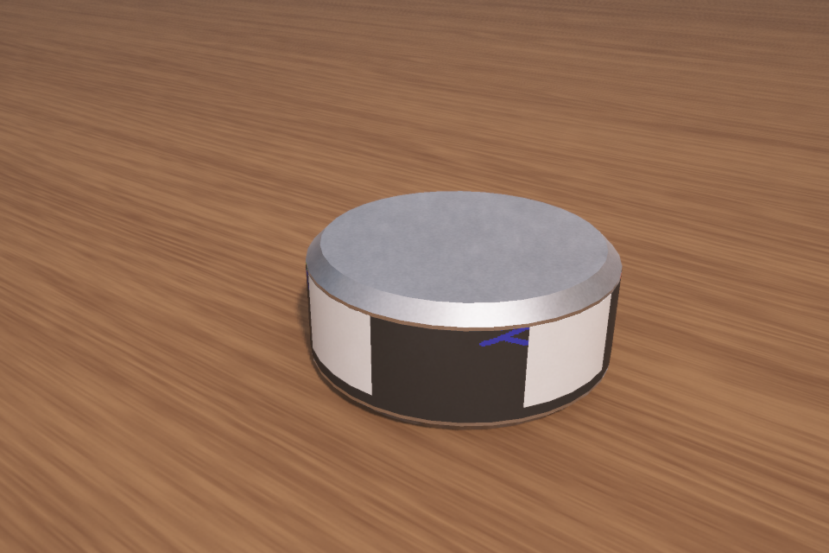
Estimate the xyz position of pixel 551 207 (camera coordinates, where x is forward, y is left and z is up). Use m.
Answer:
(0.232, -0.041, 0.021)

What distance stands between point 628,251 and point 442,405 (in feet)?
0.444

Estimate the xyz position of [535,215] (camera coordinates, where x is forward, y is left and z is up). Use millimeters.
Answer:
(226, -35, 18)

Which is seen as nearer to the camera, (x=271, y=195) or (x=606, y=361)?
(x=606, y=361)

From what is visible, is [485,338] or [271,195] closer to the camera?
[485,338]

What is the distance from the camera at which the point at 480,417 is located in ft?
0.607

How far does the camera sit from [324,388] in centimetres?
20.7

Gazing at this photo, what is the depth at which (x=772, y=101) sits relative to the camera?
1.699 feet

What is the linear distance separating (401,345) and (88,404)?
8.5 cm

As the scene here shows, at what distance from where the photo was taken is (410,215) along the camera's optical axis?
0.742 feet

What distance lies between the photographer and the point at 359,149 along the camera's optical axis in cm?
41.1

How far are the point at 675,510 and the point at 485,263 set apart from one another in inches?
2.82

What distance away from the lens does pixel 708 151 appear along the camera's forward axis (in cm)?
41.1

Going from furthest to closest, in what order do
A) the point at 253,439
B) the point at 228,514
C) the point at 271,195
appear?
the point at 271,195 > the point at 253,439 > the point at 228,514

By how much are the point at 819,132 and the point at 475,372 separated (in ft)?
1.184

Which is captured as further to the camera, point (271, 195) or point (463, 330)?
point (271, 195)

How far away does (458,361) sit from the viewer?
178 millimetres

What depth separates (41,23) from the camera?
841 millimetres

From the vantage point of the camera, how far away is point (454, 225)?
0.219 metres

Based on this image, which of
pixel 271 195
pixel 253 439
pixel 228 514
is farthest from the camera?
pixel 271 195

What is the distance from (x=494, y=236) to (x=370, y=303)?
4.7 cm

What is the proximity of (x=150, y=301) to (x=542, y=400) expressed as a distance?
0.135 m

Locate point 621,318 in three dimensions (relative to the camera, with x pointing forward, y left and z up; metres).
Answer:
(0.244, -0.065, -0.013)
